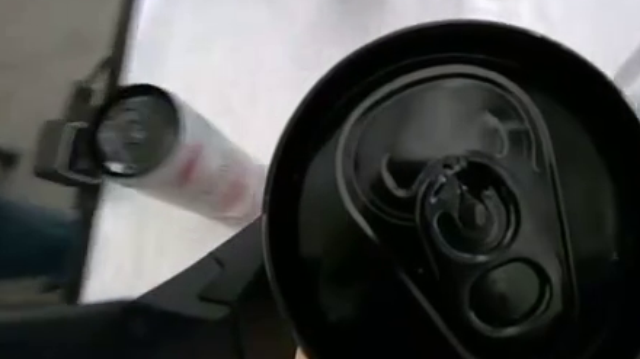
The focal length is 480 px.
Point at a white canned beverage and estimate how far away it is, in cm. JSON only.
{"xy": [165, 153], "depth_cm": 24.9}
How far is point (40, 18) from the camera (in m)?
1.468
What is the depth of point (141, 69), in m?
0.445
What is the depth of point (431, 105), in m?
0.079
